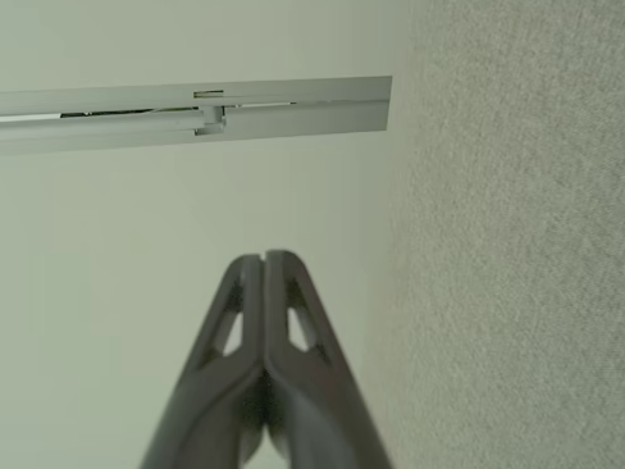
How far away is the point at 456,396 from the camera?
32.6 cm

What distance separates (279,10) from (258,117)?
4.71 inches

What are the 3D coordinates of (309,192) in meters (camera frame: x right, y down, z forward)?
(-0.005, -0.052, 0.795)

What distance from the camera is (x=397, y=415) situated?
433 millimetres

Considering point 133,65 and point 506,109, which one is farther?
point 133,65

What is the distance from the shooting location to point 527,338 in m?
0.252

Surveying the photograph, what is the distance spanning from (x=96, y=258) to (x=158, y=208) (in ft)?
0.341

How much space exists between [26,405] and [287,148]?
0.512 meters

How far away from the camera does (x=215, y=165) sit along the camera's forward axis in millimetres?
738

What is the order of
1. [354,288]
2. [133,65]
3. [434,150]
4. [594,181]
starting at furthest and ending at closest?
[354,288], [133,65], [434,150], [594,181]

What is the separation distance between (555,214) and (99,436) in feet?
2.812

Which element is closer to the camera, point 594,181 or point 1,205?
point 594,181

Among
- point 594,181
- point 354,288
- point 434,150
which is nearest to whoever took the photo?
point 594,181

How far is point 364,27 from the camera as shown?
0.695m

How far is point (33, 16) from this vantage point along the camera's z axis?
23.81 inches

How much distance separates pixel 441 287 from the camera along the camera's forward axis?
0.335 metres

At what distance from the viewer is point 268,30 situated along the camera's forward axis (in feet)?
2.203

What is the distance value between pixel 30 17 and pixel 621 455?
0.618 m

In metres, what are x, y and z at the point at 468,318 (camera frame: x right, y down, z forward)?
(0.070, 0.038, 0.302)

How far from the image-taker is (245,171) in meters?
0.751

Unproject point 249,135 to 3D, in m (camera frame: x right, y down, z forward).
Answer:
(-0.073, -0.114, 0.724)

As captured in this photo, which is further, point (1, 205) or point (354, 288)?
point (354, 288)

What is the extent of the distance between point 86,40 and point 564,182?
548mm
